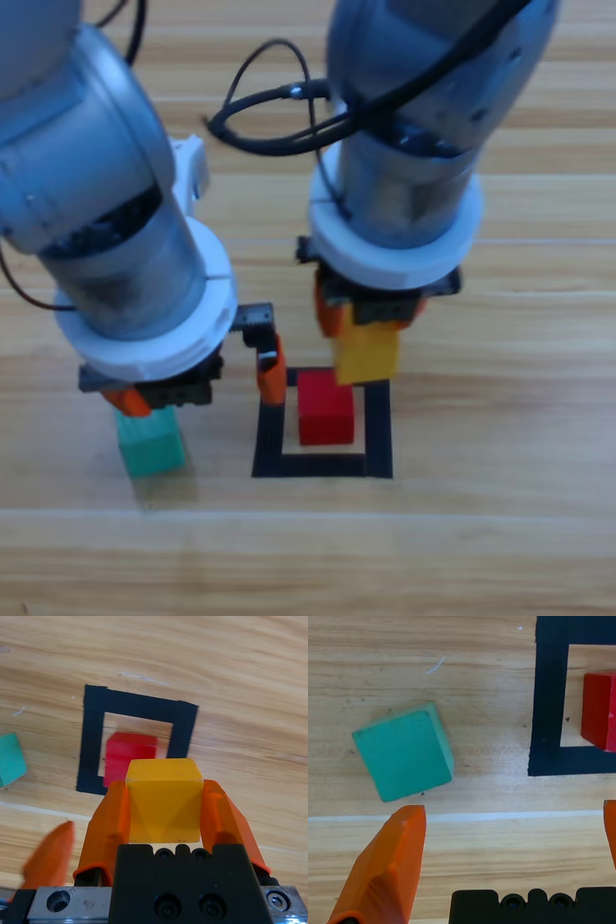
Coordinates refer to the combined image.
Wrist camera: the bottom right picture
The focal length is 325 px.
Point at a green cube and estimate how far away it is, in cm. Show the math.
Pixel: (403, 753)
Endpoints: (391, 715), (419, 792)
Size in the image = √((419 − 391)² + (792 − 715)²) = 82 px
Physical size ≈ 4.1 cm
Depth = focal length × physical size ÷ size in the image = 325 × 4.1 ÷ 82 = 16.2 cm
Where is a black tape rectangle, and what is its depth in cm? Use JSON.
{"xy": [549, 720], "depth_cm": 20.8}
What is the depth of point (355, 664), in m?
0.184
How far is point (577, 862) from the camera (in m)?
0.251
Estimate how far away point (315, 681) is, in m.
0.185
